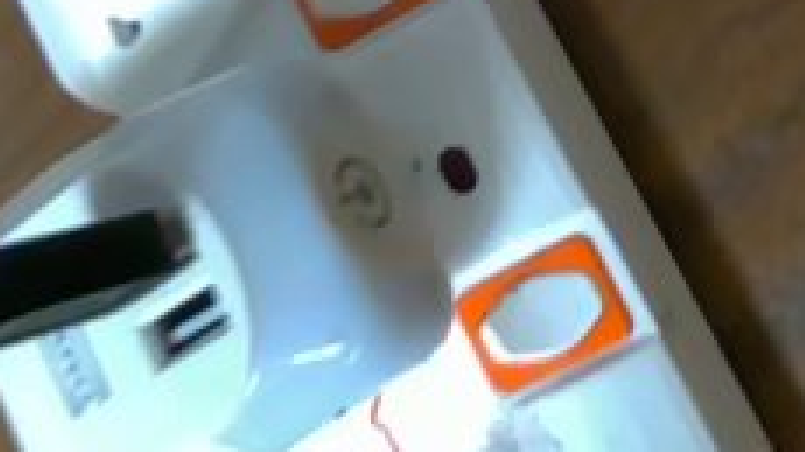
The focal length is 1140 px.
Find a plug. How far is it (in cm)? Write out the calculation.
Position in the image: (159, 397)
Opposite edges: (100, 140), (300, 441)
Span in the image = sqrt((300 - 100)**2 + (441 - 140)**2) = 361 px
Physical span ~ 4.5 cm
Distance = focal length * physical span / span in the image = 1140 * 4.5 / 361 = 14.2 cm
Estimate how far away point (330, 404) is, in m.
0.139
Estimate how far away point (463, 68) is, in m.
0.157
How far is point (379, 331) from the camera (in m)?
0.135
